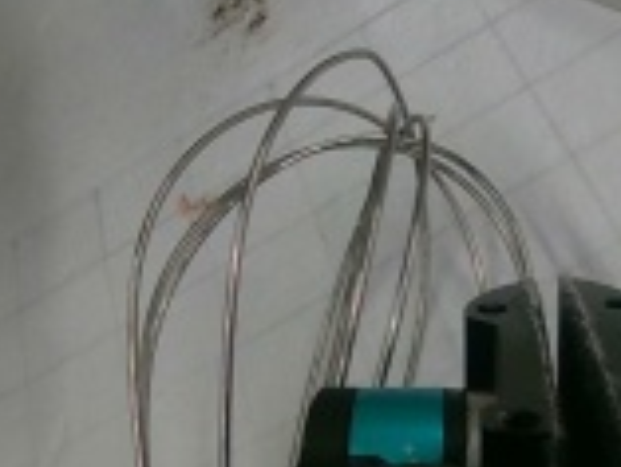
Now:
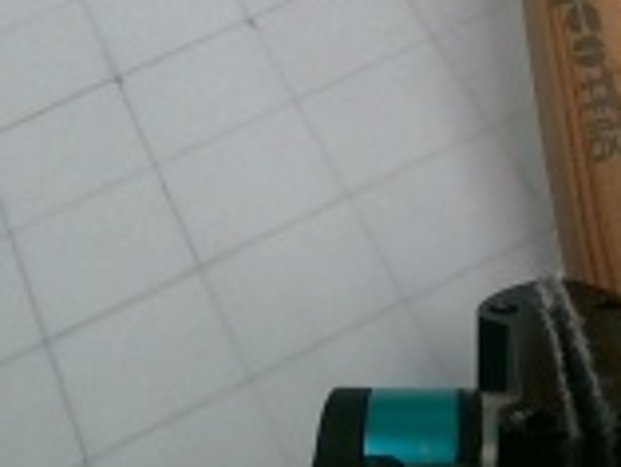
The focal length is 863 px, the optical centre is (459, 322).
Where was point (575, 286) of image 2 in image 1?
on the gripper
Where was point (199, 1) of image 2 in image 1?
out of view
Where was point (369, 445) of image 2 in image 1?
on the gripper
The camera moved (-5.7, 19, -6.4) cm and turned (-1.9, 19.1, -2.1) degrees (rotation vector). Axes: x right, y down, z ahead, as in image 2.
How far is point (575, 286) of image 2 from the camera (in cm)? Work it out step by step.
In image 1: it moves with the camera, so can't triangulate
Depth by eye ≈ 9.4 cm
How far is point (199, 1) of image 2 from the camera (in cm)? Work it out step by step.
In image 1: out of view, so can't triangulate
Depth by eye ≈ 14.4 cm
